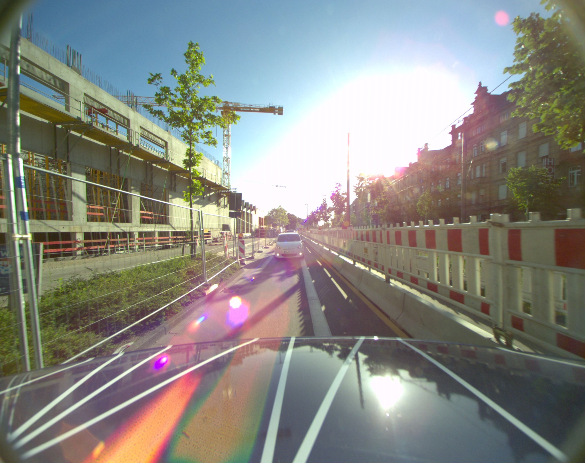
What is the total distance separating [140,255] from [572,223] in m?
41.4

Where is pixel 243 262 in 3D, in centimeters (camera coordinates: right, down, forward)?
(-255, 144, 1040)

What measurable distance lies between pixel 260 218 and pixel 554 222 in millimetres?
55710

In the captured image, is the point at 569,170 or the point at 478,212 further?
the point at 478,212

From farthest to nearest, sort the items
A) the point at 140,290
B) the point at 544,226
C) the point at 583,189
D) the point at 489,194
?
the point at 489,194 > the point at 544,226 > the point at 583,189 > the point at 140,290

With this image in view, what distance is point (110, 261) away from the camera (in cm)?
1163

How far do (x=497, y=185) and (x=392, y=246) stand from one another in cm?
3897

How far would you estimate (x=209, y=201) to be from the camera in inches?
1111

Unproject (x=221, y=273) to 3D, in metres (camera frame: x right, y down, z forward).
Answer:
(-2.36, 1.29, 6.71)

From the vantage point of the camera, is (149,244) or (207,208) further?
(207,208)

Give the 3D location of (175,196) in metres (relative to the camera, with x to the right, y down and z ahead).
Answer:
(-12.38, -3.94, 21.58)

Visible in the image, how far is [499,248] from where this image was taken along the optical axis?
42.5ft

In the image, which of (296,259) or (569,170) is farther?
(569,170)

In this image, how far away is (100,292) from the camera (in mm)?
4106

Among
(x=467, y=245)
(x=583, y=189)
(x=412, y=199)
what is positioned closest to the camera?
(x=467, y=245)

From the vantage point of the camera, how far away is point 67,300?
3.74 m

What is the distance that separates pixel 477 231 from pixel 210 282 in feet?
137

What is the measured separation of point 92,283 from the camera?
618cm

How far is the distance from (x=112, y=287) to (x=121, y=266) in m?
6.17

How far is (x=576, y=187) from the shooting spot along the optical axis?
20.6 m

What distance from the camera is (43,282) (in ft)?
12.9

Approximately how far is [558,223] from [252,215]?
1955 inches

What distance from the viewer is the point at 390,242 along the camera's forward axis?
12.0ft
